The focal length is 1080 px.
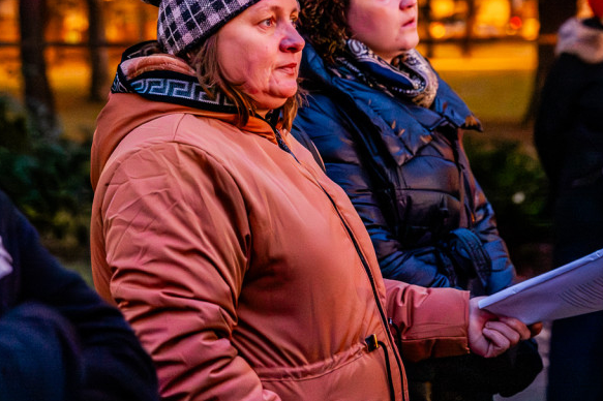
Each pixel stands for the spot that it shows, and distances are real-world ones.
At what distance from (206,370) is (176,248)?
0.86 ft

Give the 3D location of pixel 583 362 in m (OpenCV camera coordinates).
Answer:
(1.55, 0.89, 6.05)

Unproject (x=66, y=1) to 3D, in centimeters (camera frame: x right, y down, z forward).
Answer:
(-556, -472, 2517)

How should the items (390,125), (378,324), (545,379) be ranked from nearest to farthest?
(378,324), (390,125), (545,379)

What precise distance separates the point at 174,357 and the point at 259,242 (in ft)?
1.10

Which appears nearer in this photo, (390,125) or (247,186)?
(247,186)

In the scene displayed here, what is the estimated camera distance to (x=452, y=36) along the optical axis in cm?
1164

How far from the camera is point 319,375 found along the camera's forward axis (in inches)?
96.4

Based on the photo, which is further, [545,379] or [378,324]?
[545,379]

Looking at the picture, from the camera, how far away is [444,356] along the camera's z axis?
296 centimetres

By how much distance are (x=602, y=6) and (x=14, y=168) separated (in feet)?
16.8

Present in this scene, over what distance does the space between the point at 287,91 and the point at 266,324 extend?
590 millimetres

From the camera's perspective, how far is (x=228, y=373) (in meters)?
2.25

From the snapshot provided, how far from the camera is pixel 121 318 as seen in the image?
64.4 inches

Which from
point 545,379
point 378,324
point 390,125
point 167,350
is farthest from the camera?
point 545,379

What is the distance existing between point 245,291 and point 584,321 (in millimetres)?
4005

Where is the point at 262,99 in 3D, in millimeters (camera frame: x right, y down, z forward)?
(-96, -246, 2626)

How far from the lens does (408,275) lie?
3.06m

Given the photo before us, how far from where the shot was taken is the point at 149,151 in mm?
2368

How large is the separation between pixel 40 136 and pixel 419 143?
7.63m

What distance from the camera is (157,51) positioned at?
2.72 m

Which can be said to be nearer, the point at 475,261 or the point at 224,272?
the point at 224,272

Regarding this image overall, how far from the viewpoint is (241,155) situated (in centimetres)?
247
